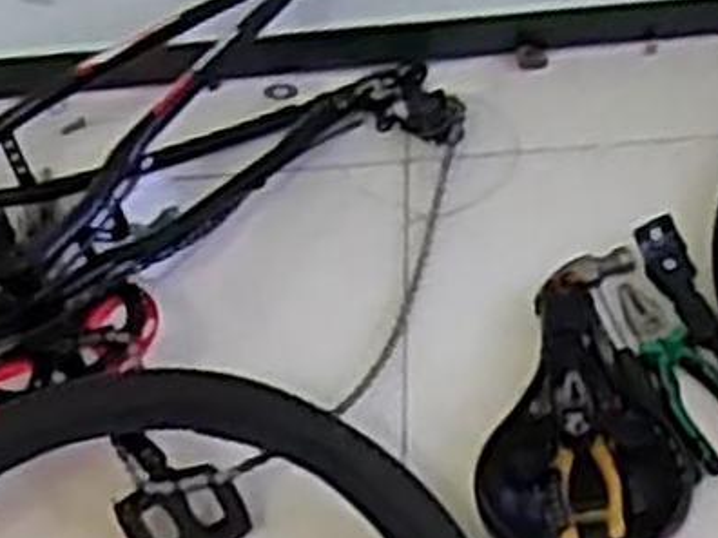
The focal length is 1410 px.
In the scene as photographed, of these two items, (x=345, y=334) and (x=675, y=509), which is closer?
(x=675, y=509)

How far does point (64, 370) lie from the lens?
110.6 centimetres

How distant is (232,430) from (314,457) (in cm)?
6.4

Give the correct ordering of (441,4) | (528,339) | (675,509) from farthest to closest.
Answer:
(441,4), (528,339), (675,509)

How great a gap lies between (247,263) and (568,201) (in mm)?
287

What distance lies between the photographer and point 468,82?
1.311 meters

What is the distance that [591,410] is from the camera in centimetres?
104.8

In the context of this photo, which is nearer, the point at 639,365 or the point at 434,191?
the point at 639,365

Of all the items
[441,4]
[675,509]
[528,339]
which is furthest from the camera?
[441,4]

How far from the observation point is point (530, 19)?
1323mm

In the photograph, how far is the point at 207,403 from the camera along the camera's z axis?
1.044 meters

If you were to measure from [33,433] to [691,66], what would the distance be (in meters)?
0.674

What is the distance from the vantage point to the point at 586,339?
1.128m

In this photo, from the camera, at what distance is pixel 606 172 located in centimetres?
123.7

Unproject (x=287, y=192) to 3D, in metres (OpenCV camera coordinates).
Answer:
(-0.064, -0.068, 1.267)

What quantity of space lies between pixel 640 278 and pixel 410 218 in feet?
0.702

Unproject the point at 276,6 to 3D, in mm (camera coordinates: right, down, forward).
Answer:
(-70, -226, 1218)

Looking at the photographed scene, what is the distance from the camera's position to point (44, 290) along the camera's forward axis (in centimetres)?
110.2

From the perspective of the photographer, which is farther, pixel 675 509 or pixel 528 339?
pixel 528 339

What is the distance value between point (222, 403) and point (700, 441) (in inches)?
14.45

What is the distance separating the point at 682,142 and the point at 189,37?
0.445 metres

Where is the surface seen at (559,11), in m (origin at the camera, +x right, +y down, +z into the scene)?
(0.188, -0.241, 1.314)

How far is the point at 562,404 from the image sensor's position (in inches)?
41.56
